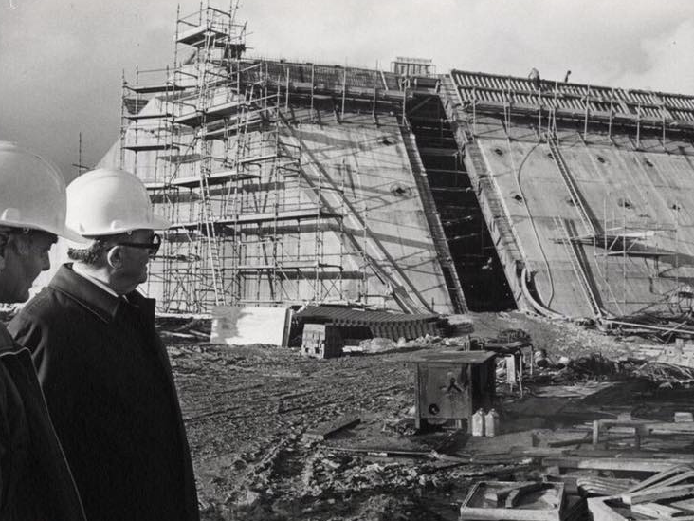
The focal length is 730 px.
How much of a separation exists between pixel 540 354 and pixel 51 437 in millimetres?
14708

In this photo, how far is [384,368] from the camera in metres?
15.1

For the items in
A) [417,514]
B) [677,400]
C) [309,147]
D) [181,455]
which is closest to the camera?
[181,455]

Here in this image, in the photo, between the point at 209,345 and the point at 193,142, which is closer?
the point at 209,345

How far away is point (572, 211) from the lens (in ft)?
88.3

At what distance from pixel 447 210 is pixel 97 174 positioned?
26.0m

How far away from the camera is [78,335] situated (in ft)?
10.3

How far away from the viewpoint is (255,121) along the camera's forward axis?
26.8 m

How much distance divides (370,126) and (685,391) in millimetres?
17721

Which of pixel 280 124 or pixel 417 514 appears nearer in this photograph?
pixel 417 514

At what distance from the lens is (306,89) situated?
27377 mm

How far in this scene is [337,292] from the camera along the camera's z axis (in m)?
24.5

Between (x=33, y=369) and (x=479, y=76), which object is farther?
(x=479, y=76)

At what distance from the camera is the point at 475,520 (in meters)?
5.02

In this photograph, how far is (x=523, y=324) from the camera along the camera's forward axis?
21.5 m

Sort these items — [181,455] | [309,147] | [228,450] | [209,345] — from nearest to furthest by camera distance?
[181,455], [228,450], [209,345], [309,147]

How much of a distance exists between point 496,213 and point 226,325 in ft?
36.3

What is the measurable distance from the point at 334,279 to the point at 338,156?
4777mm

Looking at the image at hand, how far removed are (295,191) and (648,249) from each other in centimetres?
1311

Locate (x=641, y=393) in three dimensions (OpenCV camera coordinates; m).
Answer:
(4.93, 2.22, 12.05)

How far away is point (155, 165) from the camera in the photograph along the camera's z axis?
29.2m

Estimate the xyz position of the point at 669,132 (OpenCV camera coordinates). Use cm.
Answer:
(1369, -543, 3058)

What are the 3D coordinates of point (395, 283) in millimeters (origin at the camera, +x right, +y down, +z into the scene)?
(1628, 756, 24334)
